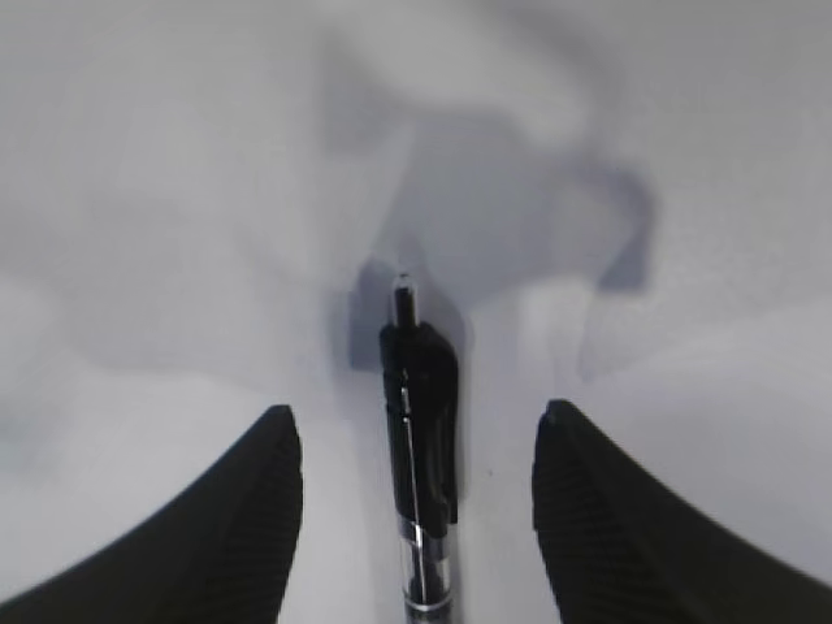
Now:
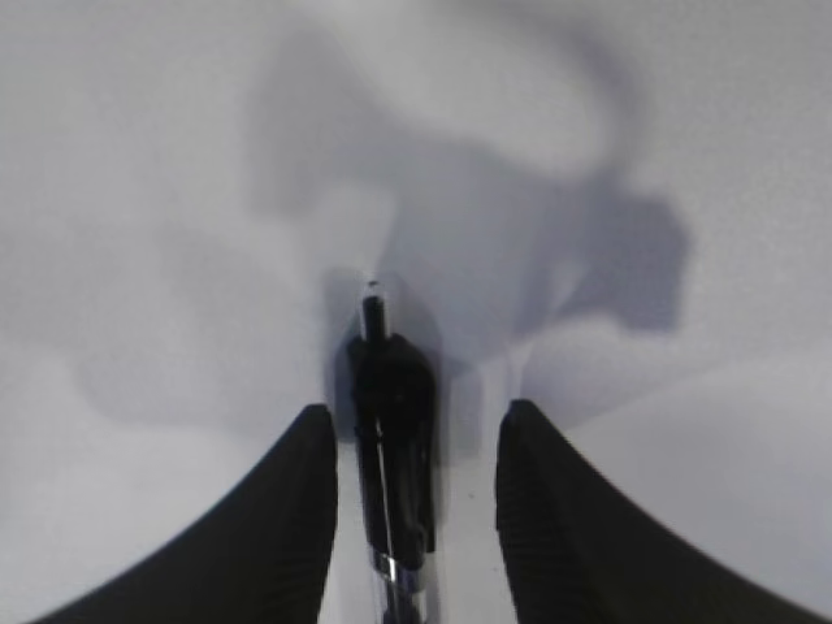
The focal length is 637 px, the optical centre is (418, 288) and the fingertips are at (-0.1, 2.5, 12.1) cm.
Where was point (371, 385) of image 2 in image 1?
[400, 367]
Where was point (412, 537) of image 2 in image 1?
[437, 508]
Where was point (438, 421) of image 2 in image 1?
[460, 402]
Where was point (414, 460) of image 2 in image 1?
[439, 437]
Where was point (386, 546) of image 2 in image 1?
[414, 515]
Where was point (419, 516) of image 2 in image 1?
[443, 489]
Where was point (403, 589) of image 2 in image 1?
[429, 555]
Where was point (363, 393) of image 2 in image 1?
[394, 374]
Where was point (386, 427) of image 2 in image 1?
[414, 405]
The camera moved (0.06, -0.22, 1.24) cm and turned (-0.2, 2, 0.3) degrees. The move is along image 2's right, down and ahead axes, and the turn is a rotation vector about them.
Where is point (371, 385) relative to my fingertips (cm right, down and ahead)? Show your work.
Match in image 1: (400, 367)
Lens distortion: small
Corrected for the turn = (400, 367) rotated by (0.2, -2, -0.3) degrees = (378, 365)
Shift in y = 365 - 385 = -20 px
Pixels from centre = 365 - 288 = 77 px
Depth = (focal length * move down - pixels from centre * move ahead) / shift = (637 * (-0.22) - 77 * 1.24) / (-20) = (-140.14 - 95.48) / (-20) = -235.62 / (-20) = 11.8 cm
Right of the camera = (x - centre x) * depth / focal length = (371 - 418) * 11.8 / 637 = -0.9 cm
Down from the camera = (y - centre y) * depth / focal length = (385 - 288) * 11.8 / 637 = 1.8 cm
From the fingertips = (right, down, depth) - fingertips = (-0.9, 1.8, 11.8) - (-0.1, 2.5, 12.1) = (-0.8, -0.7, -0.3) cm
Between the fingers? yes
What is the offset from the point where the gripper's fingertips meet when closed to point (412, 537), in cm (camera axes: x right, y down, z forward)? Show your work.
Match in image 1: (437, 508)
Lens distortion: small
Corrected for the turn = (437, 508) rotated by (0.2, -2, -0.3) degrees = (416, 505)
Shift in y = 505 - 537 = -32 px
Pixels from centre = 505 - 288 = 217 px
Depth = (focal length * move down - pixels from centre * move ahead) / shift = (637 * (-0.22) - 217 * 1.24) / (-32) = (-140.14 - 269.08) / (-32) = -409.22 / (-32) = 12.8 cm
Right of the camera = (x - centre x) * depth / focal length = (412 - 418) * 12.8 / 637 = -0.1 cm
Down from the camera = (y - centre y) * depth / focal length = (537 - 288) * 12.8 / 637 = 5.0 cm
From the fingertips = (right, down, depth) - fingertips = (-0.1, 5.0, 12.8) - (-0.1, 2.5, 12.1) = (0.0, 2.5, 0.7) cm
Between the fingers? no
